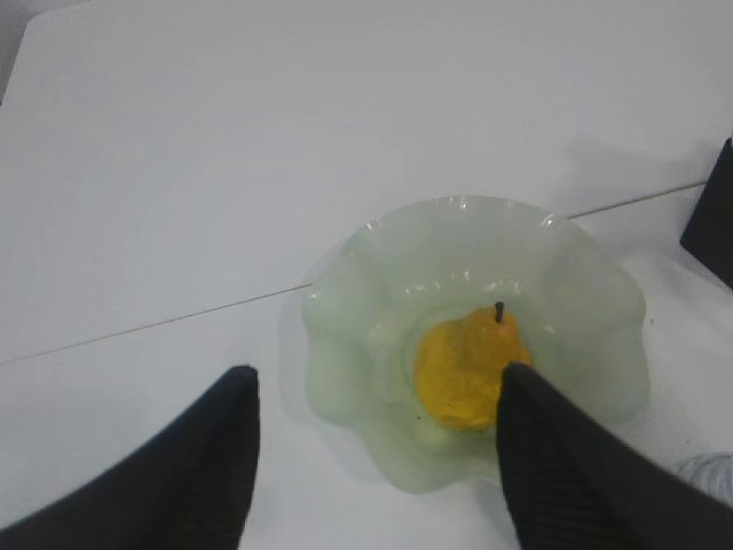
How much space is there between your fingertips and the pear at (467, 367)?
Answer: Distance is 0.215 metres.
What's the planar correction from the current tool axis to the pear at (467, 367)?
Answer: In the end effector's frame, pointing the fingers straight at the pear at (467, 367) calls for a shift of 0.055 metres to the right and 0.103 metres down.
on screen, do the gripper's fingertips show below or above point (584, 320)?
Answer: In the shot, the gripper's fingertips are below point (584, 320).
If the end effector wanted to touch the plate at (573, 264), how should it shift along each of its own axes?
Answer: The gripper should go 0.138 metres to the right, 0.072 metres down and 0.263 metres forward.
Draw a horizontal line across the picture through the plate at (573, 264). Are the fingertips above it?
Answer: No.
